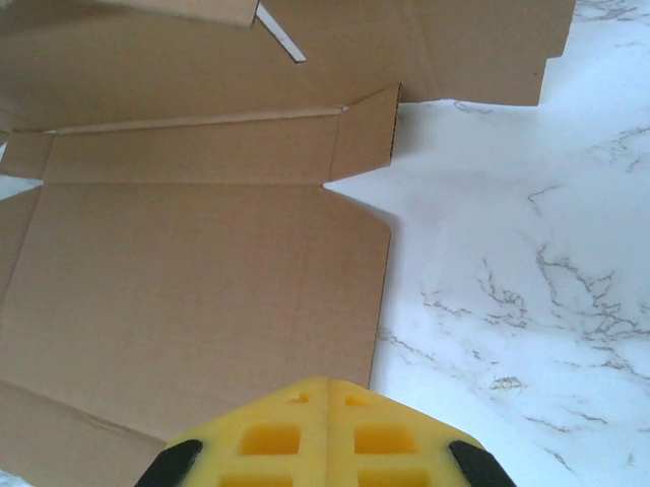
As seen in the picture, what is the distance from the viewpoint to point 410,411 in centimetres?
7.3

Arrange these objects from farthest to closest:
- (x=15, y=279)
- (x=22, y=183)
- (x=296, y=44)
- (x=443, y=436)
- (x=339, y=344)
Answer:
(x=22, y=183)
(x=15, y=279)
(x=339, y=344)
(x=296, y=44)
(x=443, y=436)

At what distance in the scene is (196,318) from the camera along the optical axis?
0.811ft

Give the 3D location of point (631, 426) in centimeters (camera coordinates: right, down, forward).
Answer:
(12.0, 7.0, 15.5)

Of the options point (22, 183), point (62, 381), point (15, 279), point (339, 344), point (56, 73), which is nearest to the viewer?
point (339, 344)

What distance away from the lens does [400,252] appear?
0.207 m

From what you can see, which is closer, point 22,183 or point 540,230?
point 540,230

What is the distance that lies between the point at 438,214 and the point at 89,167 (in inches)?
11.09

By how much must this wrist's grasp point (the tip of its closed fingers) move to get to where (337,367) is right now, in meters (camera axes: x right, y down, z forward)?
(0.006, 0.026, 0.112)

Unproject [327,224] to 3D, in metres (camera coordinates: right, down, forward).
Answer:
(0.002, -0.013, 0.227)

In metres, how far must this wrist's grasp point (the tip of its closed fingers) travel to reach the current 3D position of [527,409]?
0.120

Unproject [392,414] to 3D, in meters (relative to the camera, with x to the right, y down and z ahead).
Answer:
(0.012, 0.030, 0.072)

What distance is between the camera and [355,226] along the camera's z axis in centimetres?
22.0

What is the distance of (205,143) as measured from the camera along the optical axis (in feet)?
0.917

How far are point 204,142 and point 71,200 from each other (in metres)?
0.135

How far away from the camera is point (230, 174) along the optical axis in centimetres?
26.4

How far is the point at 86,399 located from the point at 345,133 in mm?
243

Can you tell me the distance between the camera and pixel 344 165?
231 millimetres

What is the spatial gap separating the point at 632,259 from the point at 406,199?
102 millimetres

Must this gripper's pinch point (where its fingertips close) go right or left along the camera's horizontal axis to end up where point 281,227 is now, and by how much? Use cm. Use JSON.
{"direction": "left", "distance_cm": 2.6}

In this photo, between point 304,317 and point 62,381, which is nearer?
point 304,317

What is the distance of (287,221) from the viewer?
238 mm

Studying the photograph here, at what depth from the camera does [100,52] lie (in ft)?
0.702

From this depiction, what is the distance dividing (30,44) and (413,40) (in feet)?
0.680

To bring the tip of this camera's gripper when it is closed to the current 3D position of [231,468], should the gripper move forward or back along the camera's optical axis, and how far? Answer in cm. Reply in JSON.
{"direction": "back", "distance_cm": 3.6}

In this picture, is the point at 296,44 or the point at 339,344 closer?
the point at 296,44

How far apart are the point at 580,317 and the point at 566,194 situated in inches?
2.21
